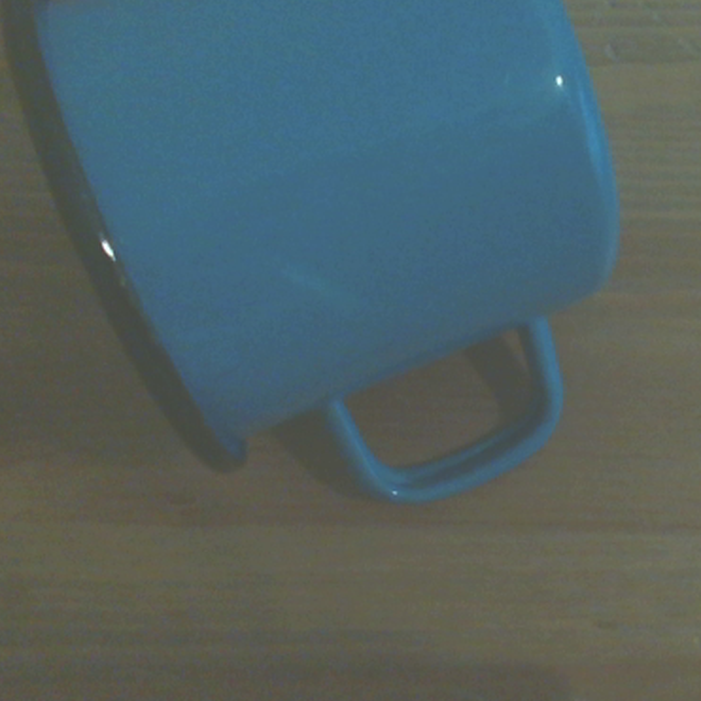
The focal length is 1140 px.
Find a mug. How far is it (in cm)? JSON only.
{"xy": [316, 152], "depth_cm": 16.7}
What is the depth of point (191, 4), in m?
0.173
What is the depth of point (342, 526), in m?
0.241
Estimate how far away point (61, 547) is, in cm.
24.0
